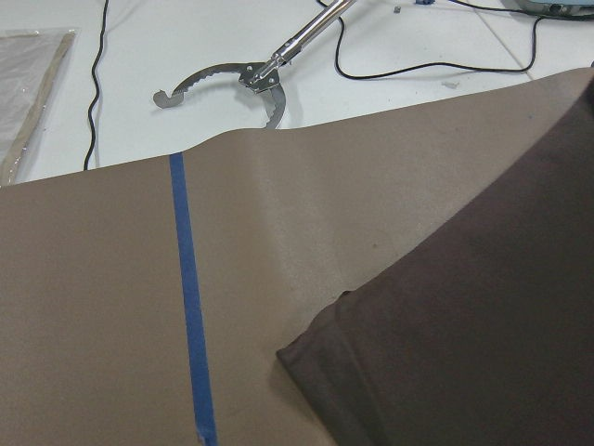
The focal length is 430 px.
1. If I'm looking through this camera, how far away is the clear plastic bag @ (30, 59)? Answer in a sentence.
From the lens, the clear plastic bag @ (30, 59) is about 56 cm away.
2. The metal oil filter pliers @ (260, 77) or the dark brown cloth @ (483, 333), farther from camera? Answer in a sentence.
Of the metal oil filter pliers @ (260, 77) and the dark brown cloth @ (483, 333), the one with the larger depth is the metal oil filter pliers.
